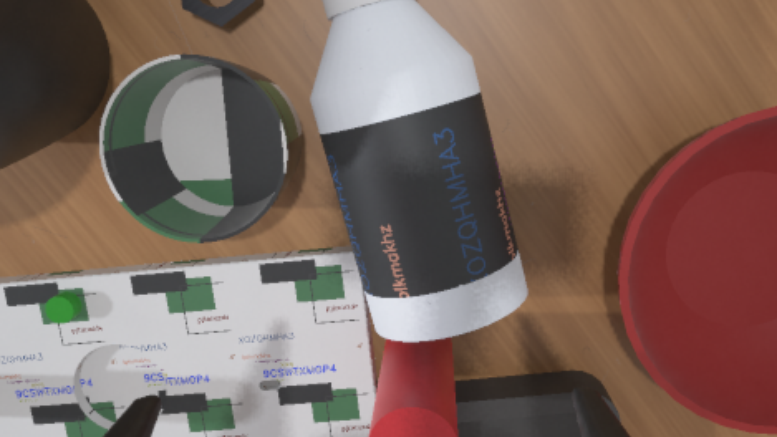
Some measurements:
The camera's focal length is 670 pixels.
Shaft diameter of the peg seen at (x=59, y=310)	11 mm
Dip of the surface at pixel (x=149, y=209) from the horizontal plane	87°
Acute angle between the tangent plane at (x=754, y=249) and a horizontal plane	0°
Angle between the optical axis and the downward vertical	13°
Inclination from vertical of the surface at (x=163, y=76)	4°
